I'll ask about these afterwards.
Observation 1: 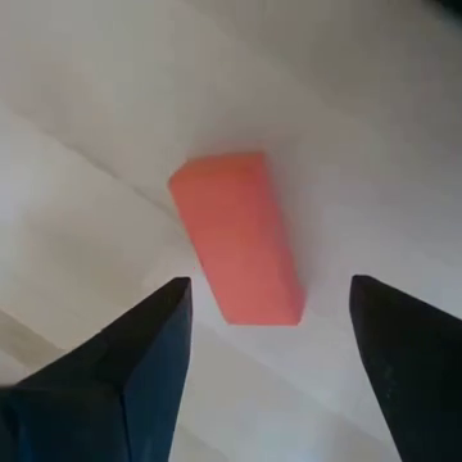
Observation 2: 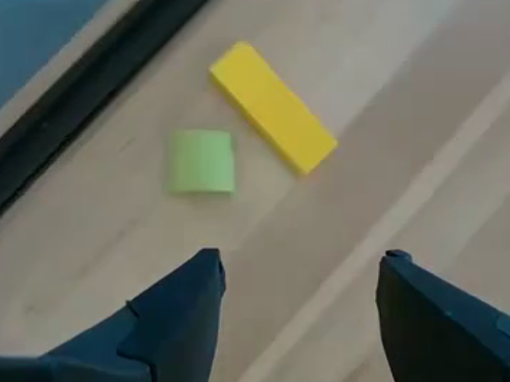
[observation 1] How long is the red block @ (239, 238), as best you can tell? Around 6.2 centimeters.
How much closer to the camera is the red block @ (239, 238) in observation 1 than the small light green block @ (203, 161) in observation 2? 9.7 centimeters.
